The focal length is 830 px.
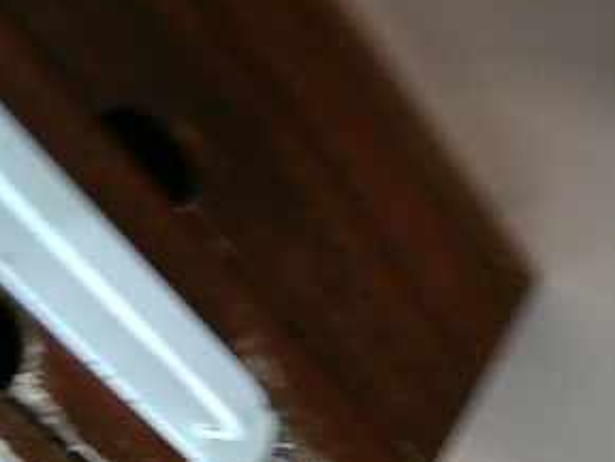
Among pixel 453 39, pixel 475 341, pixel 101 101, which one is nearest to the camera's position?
pixel 101 101

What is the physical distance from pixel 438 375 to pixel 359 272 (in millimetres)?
60

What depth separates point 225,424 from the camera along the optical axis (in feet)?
0.893

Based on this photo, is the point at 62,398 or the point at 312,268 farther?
the point at 312,268

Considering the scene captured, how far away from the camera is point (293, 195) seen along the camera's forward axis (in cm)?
31.6

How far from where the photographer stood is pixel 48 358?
0.251m

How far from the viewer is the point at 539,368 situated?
484mm

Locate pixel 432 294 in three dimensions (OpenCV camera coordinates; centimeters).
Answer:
(5.4, 2.7, 35.3)

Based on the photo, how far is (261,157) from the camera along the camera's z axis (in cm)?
30.9

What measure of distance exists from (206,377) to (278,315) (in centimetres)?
4.8

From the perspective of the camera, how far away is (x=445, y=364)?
35.2cm

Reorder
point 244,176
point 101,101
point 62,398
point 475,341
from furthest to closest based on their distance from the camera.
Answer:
point 475,341, point 244,176, point 101,101, point 62,398

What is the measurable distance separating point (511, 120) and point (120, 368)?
7.52 inches

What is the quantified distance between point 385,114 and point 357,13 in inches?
1.71

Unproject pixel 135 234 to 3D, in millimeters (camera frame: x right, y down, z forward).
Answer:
(-56, 1, 274)

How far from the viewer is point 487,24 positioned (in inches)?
12.45

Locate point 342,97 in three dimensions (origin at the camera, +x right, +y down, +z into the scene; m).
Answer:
(0.014, -0.053, 0.336)

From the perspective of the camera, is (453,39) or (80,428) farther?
(453,39)

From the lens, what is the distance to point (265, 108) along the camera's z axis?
0.312m

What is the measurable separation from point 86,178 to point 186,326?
0.185 ft

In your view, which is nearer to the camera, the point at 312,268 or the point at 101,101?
the point at 101,101

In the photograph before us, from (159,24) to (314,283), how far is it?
10.9cm

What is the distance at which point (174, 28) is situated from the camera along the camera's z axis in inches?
11.51
